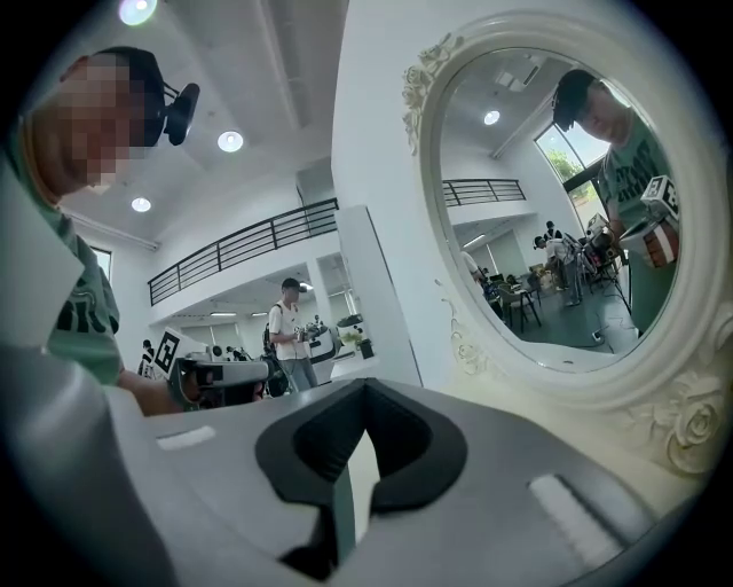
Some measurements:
Say the depth of the balcony railing seen at (247, 248). Measure in m.
About 3.29 m.
How far does the camera sit from the surface at (330, 190)? Measure in m.
About 3.70 m.
How far from the camera would you say the surface at (272, 163) is? Measure in m.
About 3.33 m.
Which is closest to the camera between the surface at (292, 173) and the surface at (462, 279)?
The surface at (462, 279).
What's the 3D distance the surface at (462, 279) to the balcony railing seen at (247, 248)? Measure in m.
About 4.16 m.
how about the surface at (231, 274), is it farther than 6 m from the camera
Yes or no?
No.
What distance separates the surface at (267, 261) from the surface at (249, 147)? Measure in m.
About 3.00 m.
